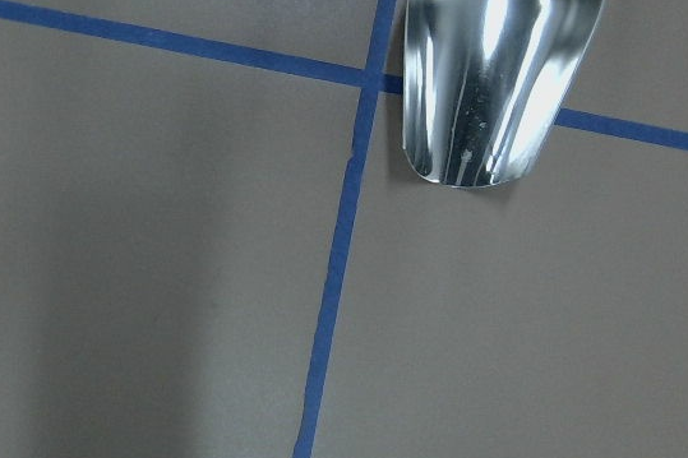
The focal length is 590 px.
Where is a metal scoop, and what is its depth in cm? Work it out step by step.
Pixel: (499, 46)
Edge pixels: (403, 42), (586, 48)
Apparent span = √((586 − 403)² + (48 − 42)²) = 183 px
Real span ≈ 8.9 cm
Depth = focal length × real span / apparent span = 590 × 8.9 / 183 = 28.7 cm
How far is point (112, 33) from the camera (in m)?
0.317
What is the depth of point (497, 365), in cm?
32.9
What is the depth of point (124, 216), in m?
0.319
